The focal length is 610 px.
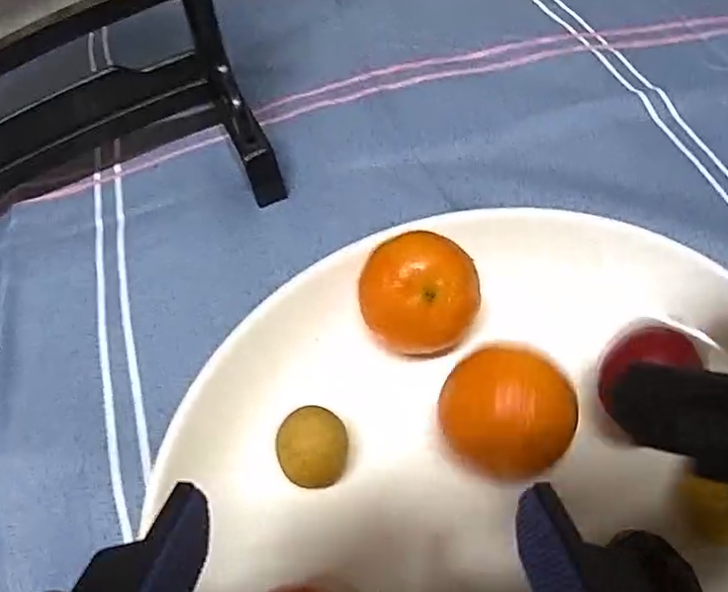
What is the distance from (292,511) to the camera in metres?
0.198

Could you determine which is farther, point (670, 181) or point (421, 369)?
point (670, 181)

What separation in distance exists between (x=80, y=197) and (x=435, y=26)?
9.67 inches

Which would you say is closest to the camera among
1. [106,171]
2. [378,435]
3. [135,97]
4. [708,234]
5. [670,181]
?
[378,435]

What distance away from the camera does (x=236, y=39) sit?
399 mm

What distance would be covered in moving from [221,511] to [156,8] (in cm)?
42.9

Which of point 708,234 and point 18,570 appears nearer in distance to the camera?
point 18,570

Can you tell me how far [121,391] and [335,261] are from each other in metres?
0.108

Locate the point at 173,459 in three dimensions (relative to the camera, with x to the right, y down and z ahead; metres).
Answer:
(-0.063, 0.053, 0.187)

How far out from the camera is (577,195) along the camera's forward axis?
0.274 m

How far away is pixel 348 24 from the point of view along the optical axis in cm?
38.3

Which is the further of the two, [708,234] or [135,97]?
[135,97]

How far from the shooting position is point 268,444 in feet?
0.678

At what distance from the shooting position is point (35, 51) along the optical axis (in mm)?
261

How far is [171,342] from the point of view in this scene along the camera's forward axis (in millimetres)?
259

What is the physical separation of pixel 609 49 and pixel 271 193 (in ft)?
0.745

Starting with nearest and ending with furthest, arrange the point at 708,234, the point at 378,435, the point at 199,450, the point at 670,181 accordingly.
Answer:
the point at 199,450, the point at 378,435, the point at 708,234, the point at 670,181

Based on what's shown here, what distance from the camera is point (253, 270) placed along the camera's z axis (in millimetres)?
281

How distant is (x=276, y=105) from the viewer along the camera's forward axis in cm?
34.7

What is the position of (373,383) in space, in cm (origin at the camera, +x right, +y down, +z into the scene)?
(0.4, 3.2, 22.5)

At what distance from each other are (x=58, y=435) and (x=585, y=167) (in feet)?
0.897

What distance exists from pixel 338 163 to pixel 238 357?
0.140 metres

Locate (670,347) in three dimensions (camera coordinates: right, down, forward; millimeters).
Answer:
(95, 15, 172)
